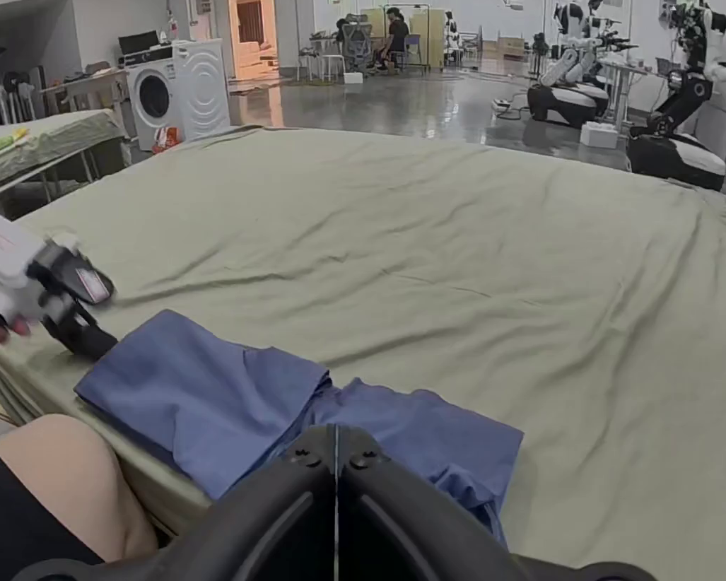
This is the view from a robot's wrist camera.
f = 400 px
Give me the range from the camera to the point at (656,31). 3.88 meters
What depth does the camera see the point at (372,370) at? 0.40 meters
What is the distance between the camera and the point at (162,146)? 2.61 meters
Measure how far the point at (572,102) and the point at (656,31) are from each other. 2.75 meters
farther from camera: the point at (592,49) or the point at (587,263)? the point at (592,49)
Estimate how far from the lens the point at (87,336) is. 0.38 meters
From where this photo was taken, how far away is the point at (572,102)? 3.37 meters
